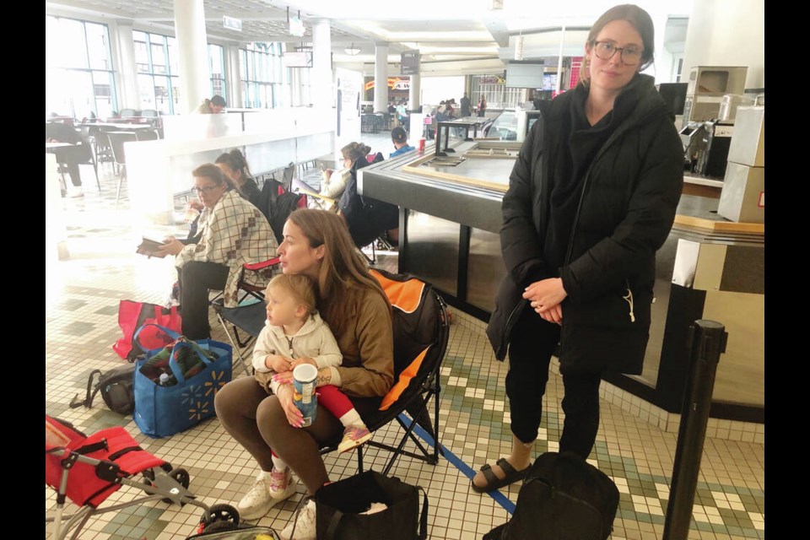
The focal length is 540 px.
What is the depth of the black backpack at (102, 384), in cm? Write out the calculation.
Endpoints: (68, 403), (134, 403)
Physical size ≈ 32.7 cm
Size in pixels = 134 − 68 = 66 px
Depth = focal length × physical size ÷ size in pixels = 540 × 32.7 ÷ 66 = 267.5 cm
